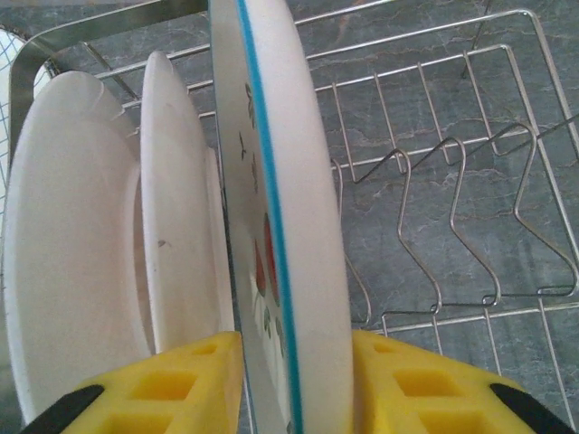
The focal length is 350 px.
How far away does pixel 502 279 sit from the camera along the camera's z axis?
232 mm

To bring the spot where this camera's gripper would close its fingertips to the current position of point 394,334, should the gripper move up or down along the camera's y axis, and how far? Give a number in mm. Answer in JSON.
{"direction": "down", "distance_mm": 46}

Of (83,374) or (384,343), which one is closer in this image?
(384,343)

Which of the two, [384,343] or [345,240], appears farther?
[345,240]

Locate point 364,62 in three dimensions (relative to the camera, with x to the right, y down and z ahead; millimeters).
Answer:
(56, -119, 278)

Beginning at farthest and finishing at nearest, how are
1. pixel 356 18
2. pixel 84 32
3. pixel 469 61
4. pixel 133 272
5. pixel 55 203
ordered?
pixel 356 18
pixel 469 61
pixel 84 32
pixel 133 272
pixel 55 203

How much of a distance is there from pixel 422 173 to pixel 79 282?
223mm

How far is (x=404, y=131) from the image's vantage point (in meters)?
0.262

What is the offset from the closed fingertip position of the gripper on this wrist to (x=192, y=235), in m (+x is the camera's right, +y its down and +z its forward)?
(-0.030, -0.029, 0.009)

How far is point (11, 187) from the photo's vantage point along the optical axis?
92mm

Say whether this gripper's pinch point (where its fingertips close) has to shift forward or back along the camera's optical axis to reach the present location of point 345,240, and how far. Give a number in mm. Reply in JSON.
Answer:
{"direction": "forward", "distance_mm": 161}

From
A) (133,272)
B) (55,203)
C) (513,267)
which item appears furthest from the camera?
(513,267)

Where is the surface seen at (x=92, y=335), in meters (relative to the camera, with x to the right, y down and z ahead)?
(-0.061, 0.037, 0.106)

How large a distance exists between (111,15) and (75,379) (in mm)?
180

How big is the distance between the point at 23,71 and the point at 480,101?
0.961ft

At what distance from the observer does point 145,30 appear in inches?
12.66

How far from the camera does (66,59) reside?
0.328m

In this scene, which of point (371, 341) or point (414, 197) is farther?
point (414, 197)

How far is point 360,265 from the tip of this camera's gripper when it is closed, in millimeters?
164

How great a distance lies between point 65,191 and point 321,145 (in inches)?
3.47

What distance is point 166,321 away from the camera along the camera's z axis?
0.085 m

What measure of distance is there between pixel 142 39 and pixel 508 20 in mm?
306

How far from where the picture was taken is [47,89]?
115mm

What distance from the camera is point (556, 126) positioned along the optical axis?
0.240 m

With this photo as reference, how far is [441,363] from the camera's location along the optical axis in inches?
2.79

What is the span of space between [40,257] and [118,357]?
1.77 inches

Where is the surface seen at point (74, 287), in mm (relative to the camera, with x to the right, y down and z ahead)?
(-63, 21, 101)
